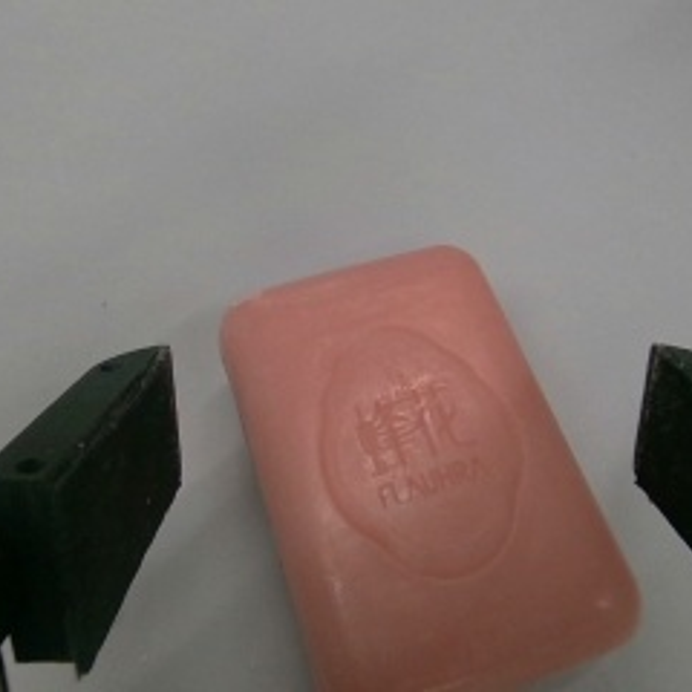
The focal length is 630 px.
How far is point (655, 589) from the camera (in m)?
0.119
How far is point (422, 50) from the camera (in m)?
0.187
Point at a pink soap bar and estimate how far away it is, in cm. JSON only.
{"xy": [459, 578], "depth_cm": 9.3}
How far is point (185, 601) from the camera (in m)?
0.117
